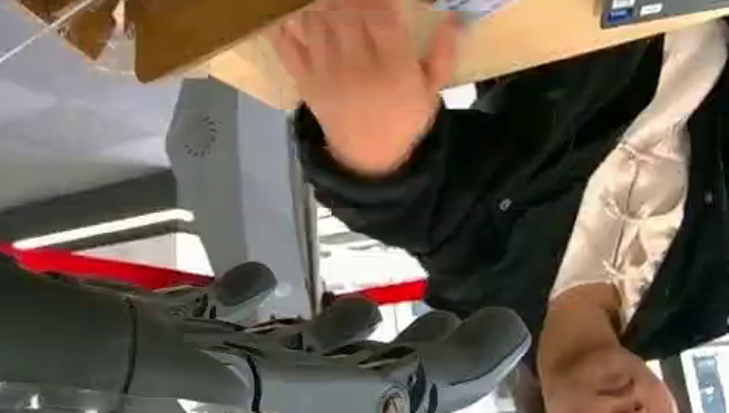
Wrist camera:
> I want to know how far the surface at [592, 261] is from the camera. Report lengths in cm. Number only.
87.2
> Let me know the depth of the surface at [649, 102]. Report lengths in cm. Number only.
80.3
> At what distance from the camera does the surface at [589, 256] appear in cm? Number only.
87.0
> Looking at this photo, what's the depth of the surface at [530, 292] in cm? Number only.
86.9
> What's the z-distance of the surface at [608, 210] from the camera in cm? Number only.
85.7
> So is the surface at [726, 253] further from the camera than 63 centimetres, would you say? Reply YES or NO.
YES
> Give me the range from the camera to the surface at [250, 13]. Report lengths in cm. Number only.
22.9
